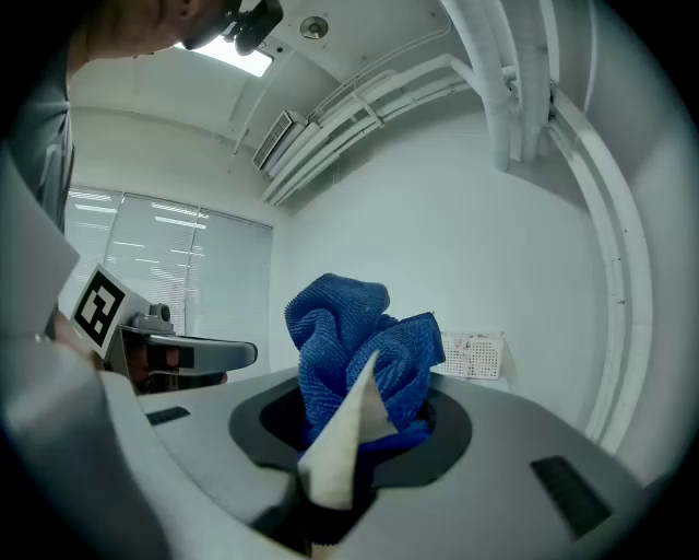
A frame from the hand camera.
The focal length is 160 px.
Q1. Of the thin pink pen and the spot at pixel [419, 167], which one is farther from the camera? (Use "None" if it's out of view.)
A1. None

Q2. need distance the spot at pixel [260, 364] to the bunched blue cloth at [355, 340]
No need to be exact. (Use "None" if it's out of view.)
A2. Roughly 2.6 m

